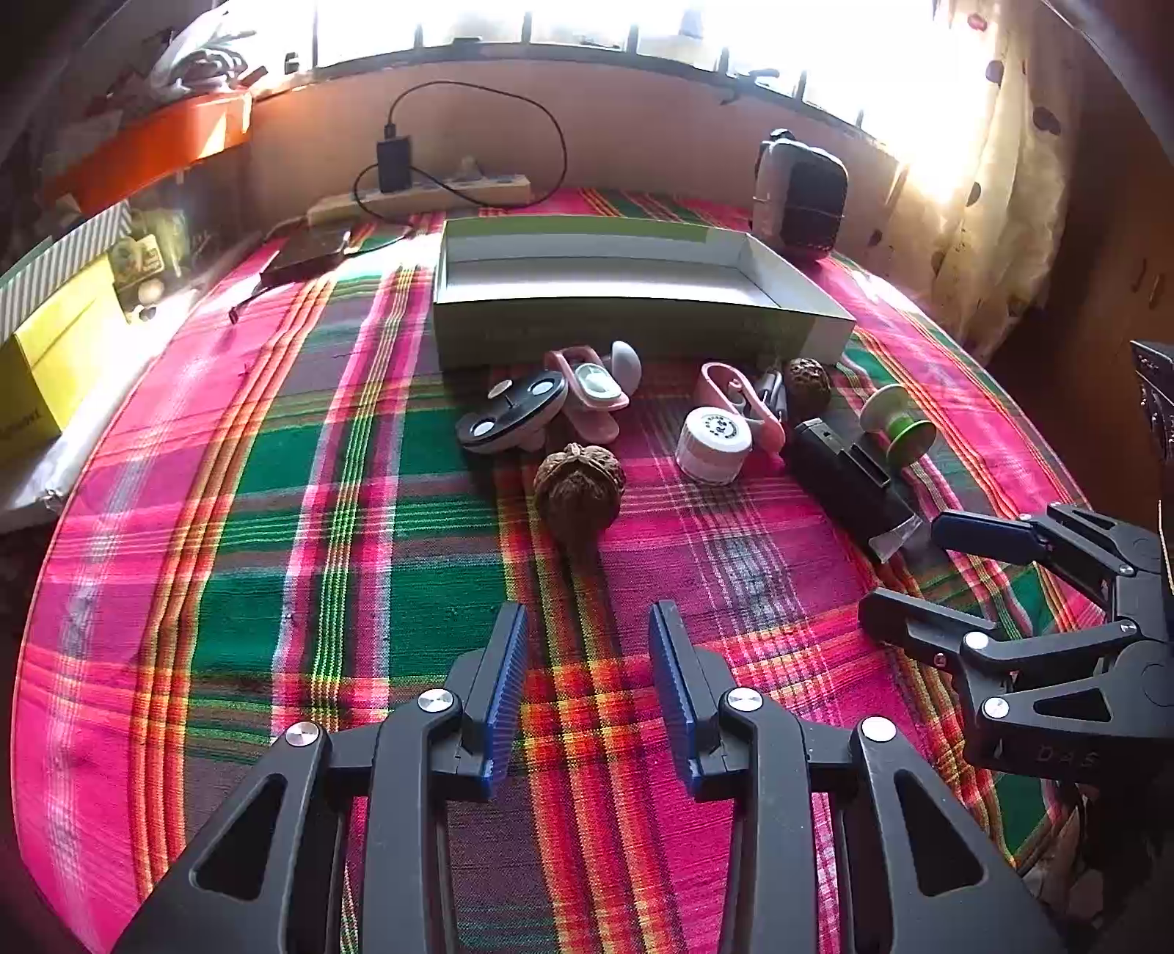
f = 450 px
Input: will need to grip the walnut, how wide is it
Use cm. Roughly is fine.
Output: About 3 centimetres.
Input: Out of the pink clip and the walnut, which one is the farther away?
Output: The pink clip.
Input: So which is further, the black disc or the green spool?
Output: The green spool.
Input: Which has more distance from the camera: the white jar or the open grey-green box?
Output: The open grey-green box.
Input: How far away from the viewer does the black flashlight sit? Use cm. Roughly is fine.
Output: About 15 centimetres.
